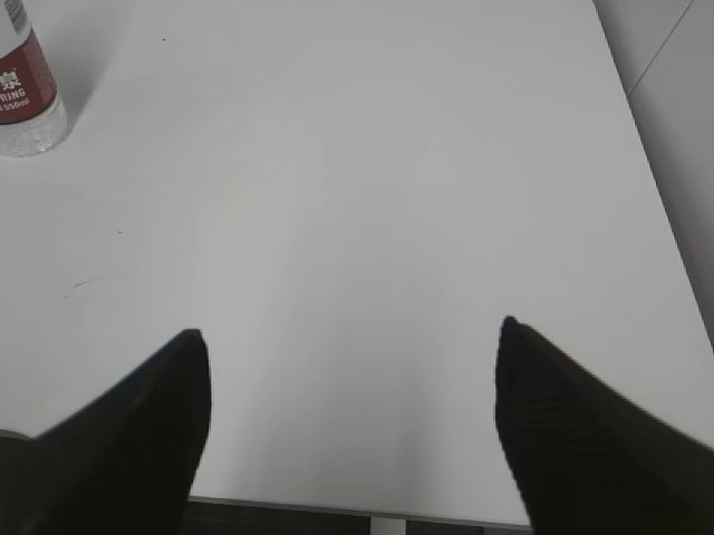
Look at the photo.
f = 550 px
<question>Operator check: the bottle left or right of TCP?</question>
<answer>left</answer>
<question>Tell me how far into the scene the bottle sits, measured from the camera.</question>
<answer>39.7 cm</answer>
